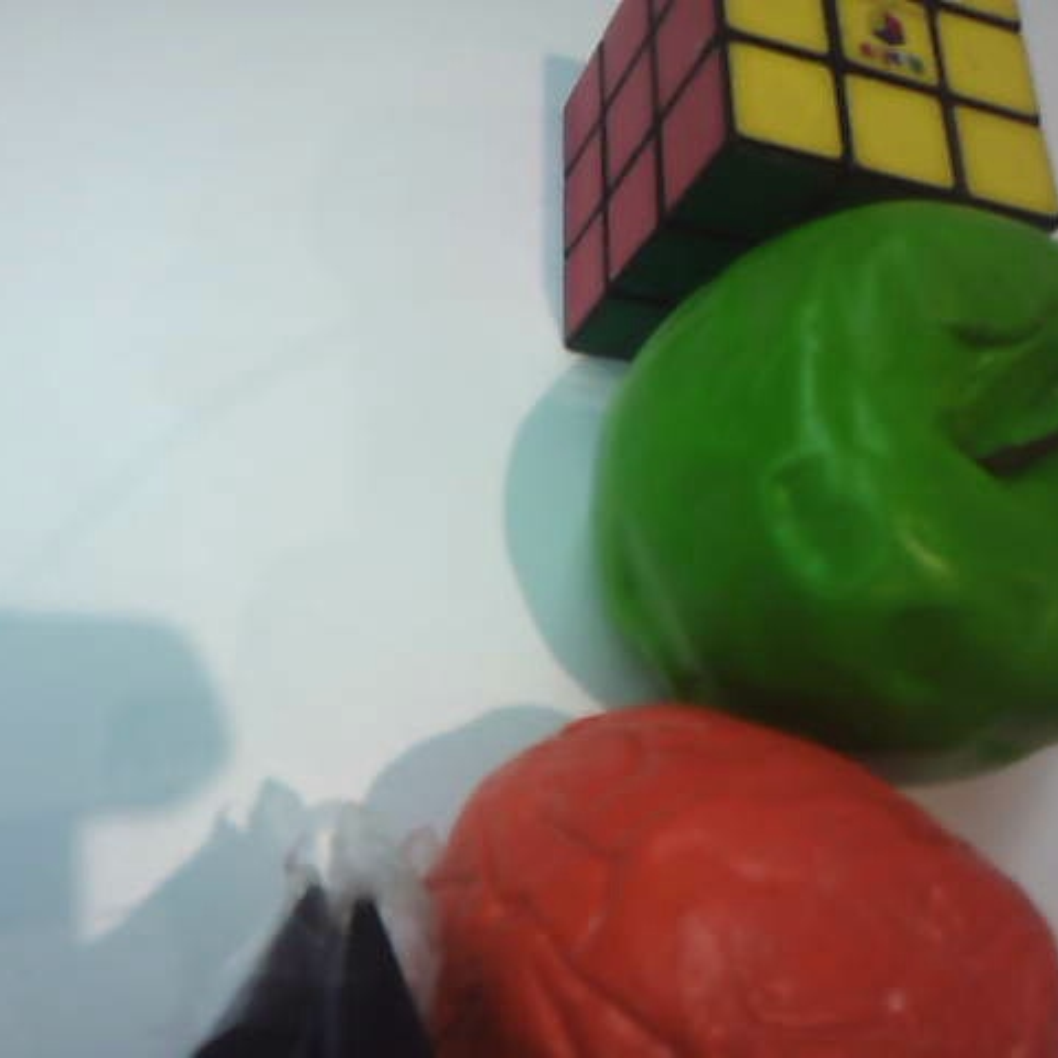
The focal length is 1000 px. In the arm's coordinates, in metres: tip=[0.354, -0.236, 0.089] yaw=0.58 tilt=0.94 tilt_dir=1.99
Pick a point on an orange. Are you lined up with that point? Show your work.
Orange: pixel (746, 891)
Going straight down, the gripper lands at: (284, 944)
Error right in the picture ≈ 0.035 m
Error up in the picture ≈ 0.004 m
Picture right, in the arm's axes = (cos(yaw), sin(yaw)) = (cos(0.58), sin(0.58)) = (0.836, 0.548)
Picture up, in the arm's axes = (-sin(yaw), cos(yaw)) = (-0.548, 0.836)
Move = error right · picture right + error up · picture up = 0.035 · (0.836, 0.548) + 0.004 · (-0.548, 0.836) = (0.027, 0.023) m
Target = tip + move = (0.354, -0.236) + (0.027, 0.023) = (0.381, -0.213) m
Length of the move = √(0.027² + 0.023²) = 0.035 m
Lined up (within 0.02 m)? 0.035 ≥ 0.02, so no
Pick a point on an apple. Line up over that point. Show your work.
Apple: pixel (865, 474)
Going straight down, the gripper lands at: (284, 944)
Error right in the picture ≈ 0.055 m
Error up in the picture ≈ 0.049 m
Picture right, in the arm's axes = (cos(yaw), sin(yaw)) = (cos(0.58), sin(0.58)) = (0.836, 0.548)
Picture up, in the arm's axes = (-sin(yaw), cos(yaw)) = (-0.548, 0.836)
Move = error right · picture right + error up · picture up = 0.055 · (0.836, 0.548) + 0.049 · (-0.548, 0.836) = (0.019, 0.071) m
Target = tip + move = (0.354, -0.236) + (0.019, 0.071) = (0.373, -0.165) m
Length of the move = √(0.019² + 0.071²) = 0.073 m
Lined up to begin with (within 0.02 m)? 0.073 ≥ 0.02, so no
